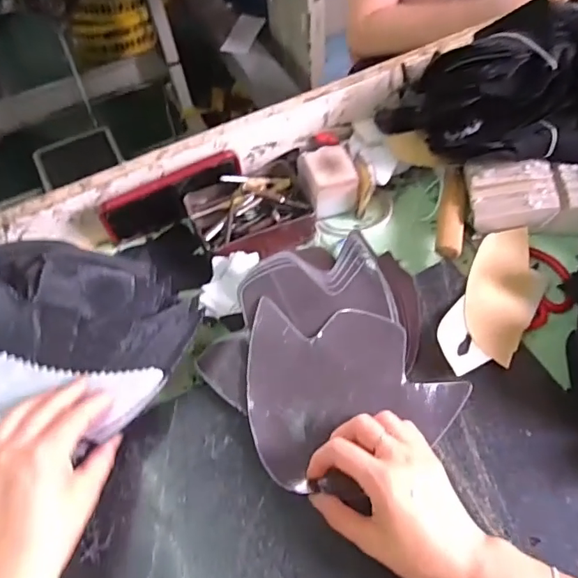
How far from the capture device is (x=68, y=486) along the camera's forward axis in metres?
0.347

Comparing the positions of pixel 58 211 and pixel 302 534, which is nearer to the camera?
pixel 302 534

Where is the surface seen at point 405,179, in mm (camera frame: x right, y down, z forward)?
(143, -135, 609)

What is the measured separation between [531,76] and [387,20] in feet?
1.196

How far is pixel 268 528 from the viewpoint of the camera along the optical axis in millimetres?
392

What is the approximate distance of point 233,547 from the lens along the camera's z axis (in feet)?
1.272

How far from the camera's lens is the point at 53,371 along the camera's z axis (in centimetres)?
44.1

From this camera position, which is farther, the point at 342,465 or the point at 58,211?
the point at 58,211

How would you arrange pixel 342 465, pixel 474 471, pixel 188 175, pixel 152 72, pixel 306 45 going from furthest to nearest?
pixel 152 72 > pixel 306 45 > pixel 188 175 > pixel 474 471 > pixel 342 465

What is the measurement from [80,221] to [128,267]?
12.5cm

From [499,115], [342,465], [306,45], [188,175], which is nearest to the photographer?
[342,465]

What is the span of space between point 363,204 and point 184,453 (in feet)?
1.064

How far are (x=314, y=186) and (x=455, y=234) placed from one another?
0.518 ft

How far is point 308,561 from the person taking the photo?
1.242ft

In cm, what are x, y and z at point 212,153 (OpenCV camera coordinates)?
(-8.4, -15.0, 55.4)

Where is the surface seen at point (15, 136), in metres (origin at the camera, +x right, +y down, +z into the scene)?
(-0.983, -0.548, 1.806)

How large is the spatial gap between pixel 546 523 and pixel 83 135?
5.918 feet

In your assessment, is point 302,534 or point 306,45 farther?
point 306,45

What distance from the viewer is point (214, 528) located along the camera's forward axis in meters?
0.396

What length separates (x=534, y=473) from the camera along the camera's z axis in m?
0.404

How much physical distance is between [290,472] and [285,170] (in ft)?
1.105

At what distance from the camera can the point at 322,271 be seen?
0.494 metres

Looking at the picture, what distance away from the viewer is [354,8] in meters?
0.807
